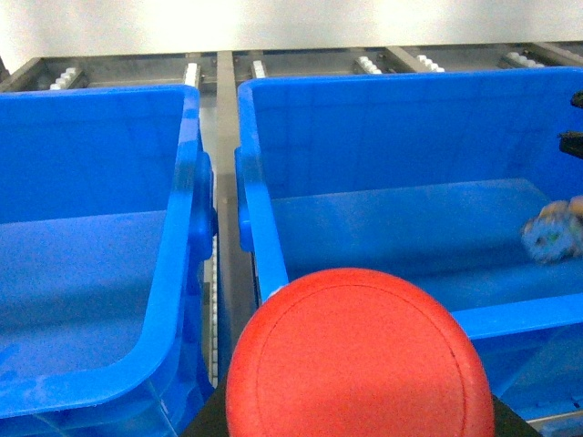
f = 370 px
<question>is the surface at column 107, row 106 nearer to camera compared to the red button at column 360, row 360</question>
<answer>no</answer>
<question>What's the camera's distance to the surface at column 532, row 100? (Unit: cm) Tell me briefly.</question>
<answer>45.6 cm or so.</answer>
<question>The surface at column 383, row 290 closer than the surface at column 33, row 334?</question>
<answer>yes</answer>
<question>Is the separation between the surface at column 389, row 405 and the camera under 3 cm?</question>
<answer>no</answer>
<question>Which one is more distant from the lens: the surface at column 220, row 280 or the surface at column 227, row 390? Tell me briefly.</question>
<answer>My answer is the surface at column 220, row 280.</answer>
